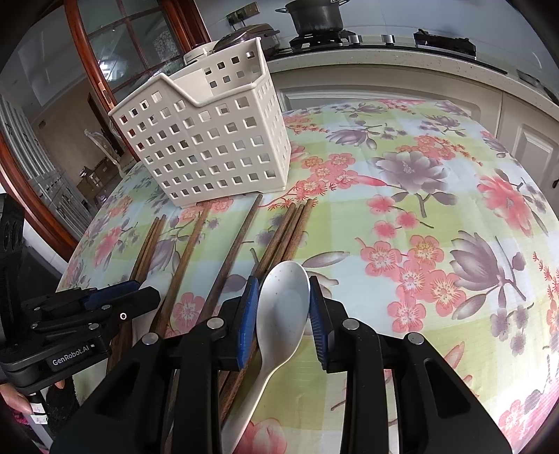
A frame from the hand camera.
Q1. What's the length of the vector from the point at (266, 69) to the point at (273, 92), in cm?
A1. about 2.8 cm

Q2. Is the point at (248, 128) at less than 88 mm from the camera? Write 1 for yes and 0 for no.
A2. 0

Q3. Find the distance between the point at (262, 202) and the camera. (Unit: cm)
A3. about 20.9 cm

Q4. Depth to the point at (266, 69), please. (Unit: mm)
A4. about 163 mm

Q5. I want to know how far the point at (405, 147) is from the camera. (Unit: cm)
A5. about 21.0 cm

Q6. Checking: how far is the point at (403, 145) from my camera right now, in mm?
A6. about 214 mm

